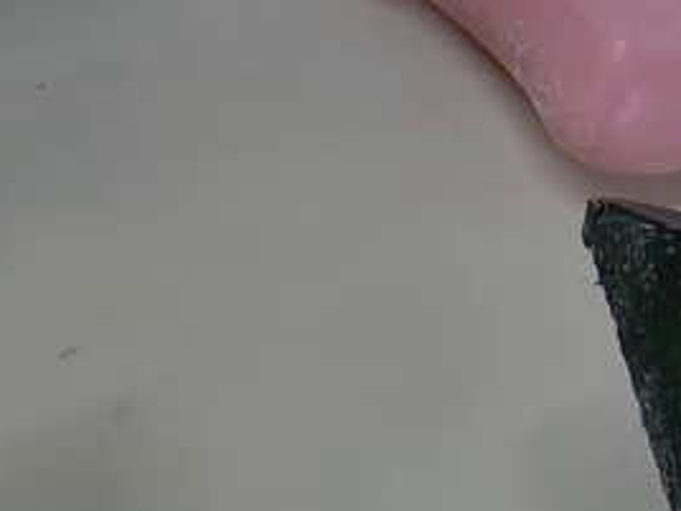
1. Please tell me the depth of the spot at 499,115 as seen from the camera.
176 millimetres
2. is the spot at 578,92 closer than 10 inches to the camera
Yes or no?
yes
